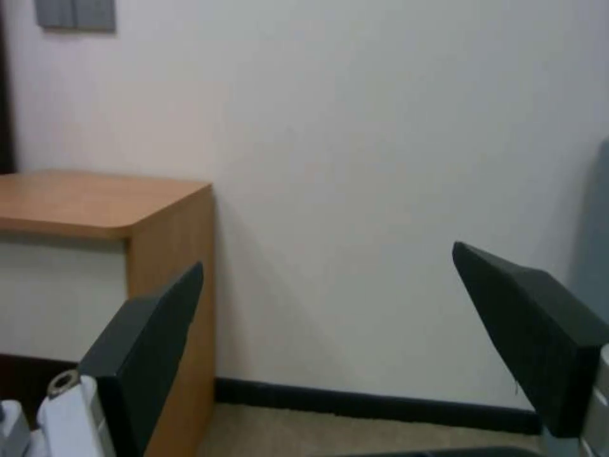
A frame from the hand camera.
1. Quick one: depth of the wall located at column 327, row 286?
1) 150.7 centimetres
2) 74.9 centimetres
2) 74.9 centimetres
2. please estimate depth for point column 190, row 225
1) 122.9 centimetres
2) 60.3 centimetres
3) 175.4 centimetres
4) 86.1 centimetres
2) 60.3 centimetres
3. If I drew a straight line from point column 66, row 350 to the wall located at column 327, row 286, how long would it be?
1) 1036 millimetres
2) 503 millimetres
2) 503 millimetres
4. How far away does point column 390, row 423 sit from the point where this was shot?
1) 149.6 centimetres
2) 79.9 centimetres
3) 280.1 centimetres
2) 79.9 centimetres
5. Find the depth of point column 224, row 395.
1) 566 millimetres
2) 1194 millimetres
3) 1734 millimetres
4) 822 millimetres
4) 822 millimetres
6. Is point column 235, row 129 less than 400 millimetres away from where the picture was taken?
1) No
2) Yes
1) No
